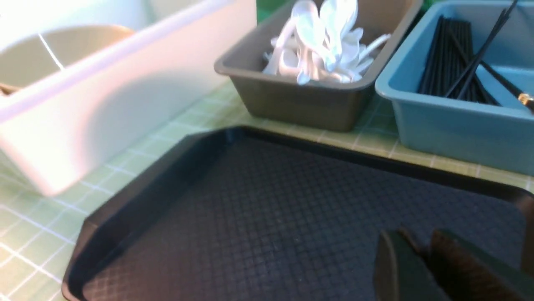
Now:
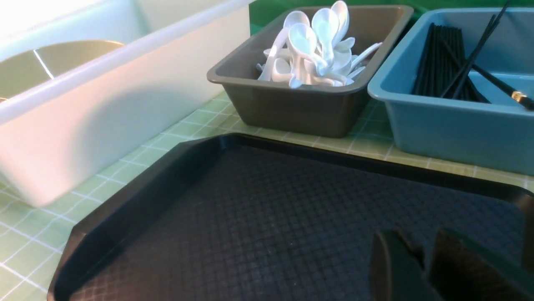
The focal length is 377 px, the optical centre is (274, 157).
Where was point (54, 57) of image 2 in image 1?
[61, 44]
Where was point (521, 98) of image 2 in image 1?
[528, 102]
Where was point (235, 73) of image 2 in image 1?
[242, 64]
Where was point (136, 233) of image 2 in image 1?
[145, 225]
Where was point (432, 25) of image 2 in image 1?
[441, 18]
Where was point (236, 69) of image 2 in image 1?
[242, 60]
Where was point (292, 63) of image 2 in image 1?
[299, 54]
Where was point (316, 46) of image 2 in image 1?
[324, 38]
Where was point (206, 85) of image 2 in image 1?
[212, 74]
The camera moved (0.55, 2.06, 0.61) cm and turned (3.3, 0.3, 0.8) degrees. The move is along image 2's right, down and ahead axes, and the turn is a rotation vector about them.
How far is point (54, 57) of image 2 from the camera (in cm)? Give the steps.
Same point in image 1: (61, 44)
Lens distortion: small
Corrected for the turn = (61, 44) rotated by (-3.3, -0.3, -0.8) degrees = (60, 70)
Parallax in y = 70 - 57 = 13 px
Pixels from centre = 70 - 157 = -87 px
Depth = (focal length * move down - pixels from centre * move ahead) / parallax = (377 * 2.06 - (-87) * 0.61) / 13 = (776.62 - (-53.07)) / 13 = 829.69 / 13 = 63.8 cm
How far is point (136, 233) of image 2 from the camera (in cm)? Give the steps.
Same point in image 1: (145, 225)
Lens distortion: small
Corrected for the turn = (145, 225) rotated by (-3.3, -0.3, -0.8) degrees = (142, 250)
Parallax in y = 250 - 233 = 17 px
Pixels from centre = 250 - 157 = 93 px
Depth = (focal length * move down - pixels from centre * move ahead) / parallax = (377 * 2.06 - 93 * 0.61) / 17 = (776.62 - 56.73) / 17 = 719.89 / 17 = 42.3 cm
